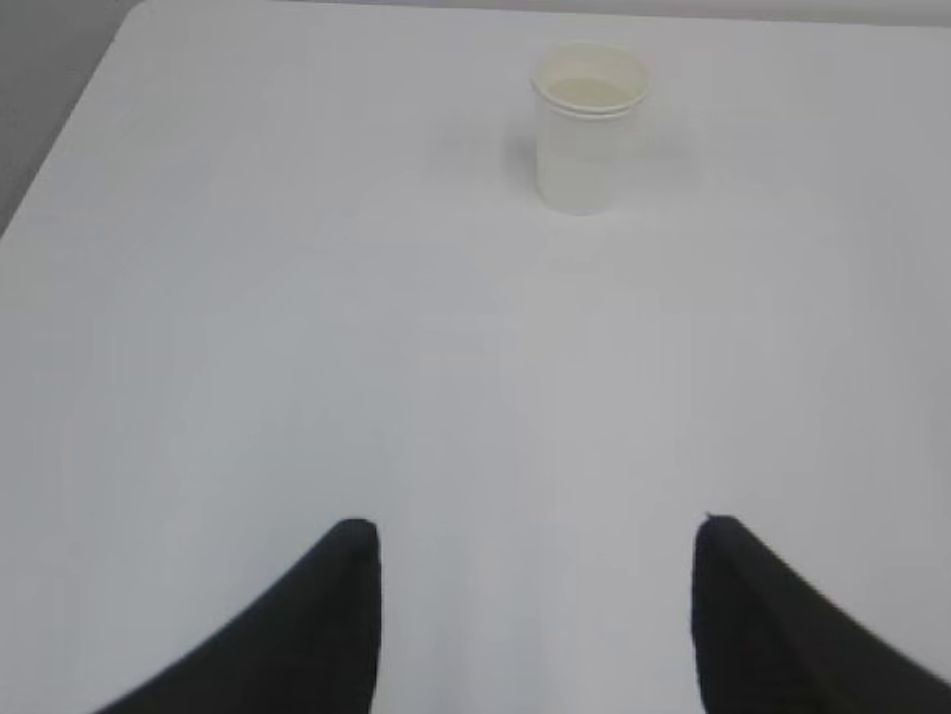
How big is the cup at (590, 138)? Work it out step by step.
Actual size ~ 10.4 cm
Endpoints: (590, 43), (590, 213)
Size in pixels = 213 - 43 = 170 px
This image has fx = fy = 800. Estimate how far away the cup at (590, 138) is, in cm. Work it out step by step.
Distance = focal length * actual size / size in pixels = 800 * 10.4 / 170 = 48.9 cm
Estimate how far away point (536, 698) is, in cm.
33.8
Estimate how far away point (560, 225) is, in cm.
53.0
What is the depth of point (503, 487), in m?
0.402
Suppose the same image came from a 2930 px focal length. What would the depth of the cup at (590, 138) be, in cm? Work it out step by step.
Distance = focal length * actual size / size in pixels = 2930 * 10.4 / 170 = 179.2 cm
